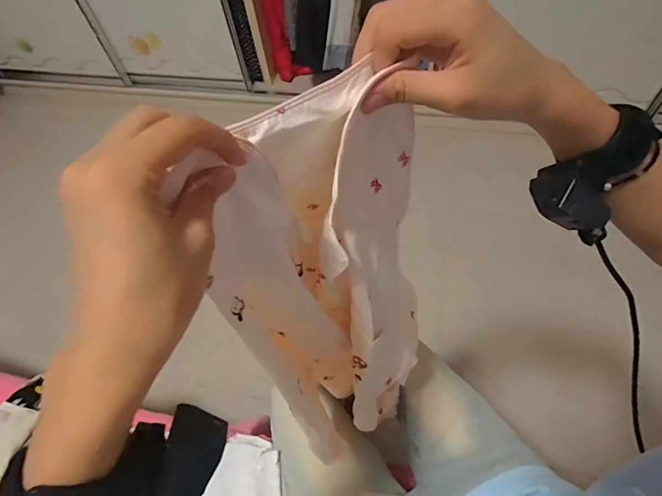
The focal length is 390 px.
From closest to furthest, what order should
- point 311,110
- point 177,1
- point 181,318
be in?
point 181,318, point 311,110, point 177,1

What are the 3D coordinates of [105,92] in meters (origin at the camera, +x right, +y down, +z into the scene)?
(-1.127, -0.778, 1.950)

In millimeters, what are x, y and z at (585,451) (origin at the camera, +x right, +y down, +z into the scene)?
(699, 561, 1070)

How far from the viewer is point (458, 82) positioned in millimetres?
226

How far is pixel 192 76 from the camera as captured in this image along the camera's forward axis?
74.54 inches

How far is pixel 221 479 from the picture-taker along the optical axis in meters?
0.590

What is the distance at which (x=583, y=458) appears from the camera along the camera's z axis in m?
1.065

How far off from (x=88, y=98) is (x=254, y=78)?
841 mm

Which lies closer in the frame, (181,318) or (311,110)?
(181,318)

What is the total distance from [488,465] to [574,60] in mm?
1914

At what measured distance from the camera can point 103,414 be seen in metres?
0.160

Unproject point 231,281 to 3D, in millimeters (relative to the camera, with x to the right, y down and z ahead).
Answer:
(-74, 25, 287)

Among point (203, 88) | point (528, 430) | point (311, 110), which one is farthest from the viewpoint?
point (203, 88)

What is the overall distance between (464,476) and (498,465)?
0.161 feet

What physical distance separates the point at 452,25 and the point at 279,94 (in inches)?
74.21

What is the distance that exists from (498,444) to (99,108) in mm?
2218

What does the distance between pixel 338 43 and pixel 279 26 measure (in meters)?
0.303

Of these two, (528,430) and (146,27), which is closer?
(528,430)

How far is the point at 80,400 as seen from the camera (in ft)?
0.515

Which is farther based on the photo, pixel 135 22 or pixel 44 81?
pixel 44 81

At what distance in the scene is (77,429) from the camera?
156 mm

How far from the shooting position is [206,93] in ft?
6.480

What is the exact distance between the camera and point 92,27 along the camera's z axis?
5.947 feet
